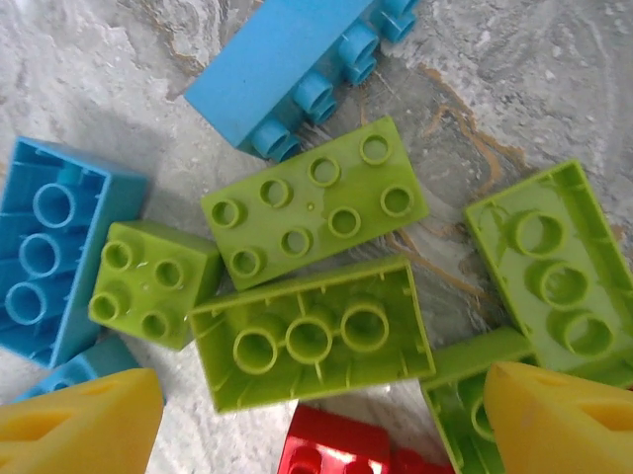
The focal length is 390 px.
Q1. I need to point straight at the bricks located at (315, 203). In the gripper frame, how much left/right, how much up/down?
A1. 0.2 cm left, 3.2 cm up

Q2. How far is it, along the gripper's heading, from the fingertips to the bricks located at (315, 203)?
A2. approximately 4.0 cm

